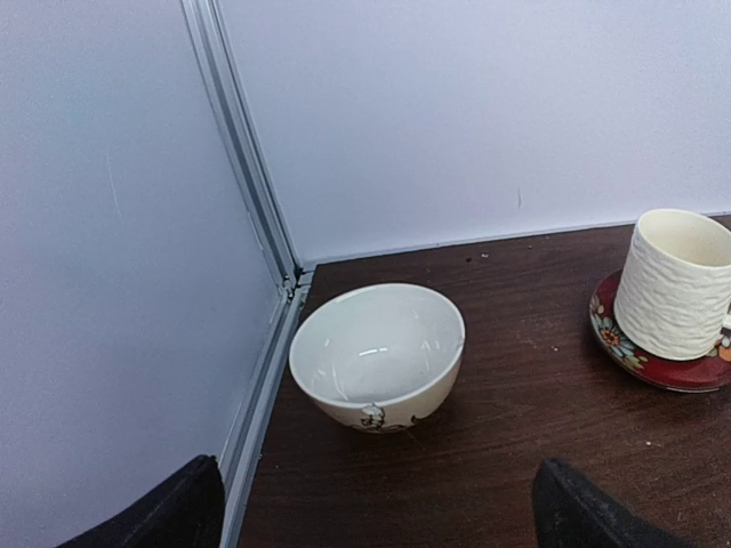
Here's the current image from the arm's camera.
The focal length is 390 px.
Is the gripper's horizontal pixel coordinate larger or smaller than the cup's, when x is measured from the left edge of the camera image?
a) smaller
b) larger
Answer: a
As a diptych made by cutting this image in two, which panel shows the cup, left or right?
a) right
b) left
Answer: a
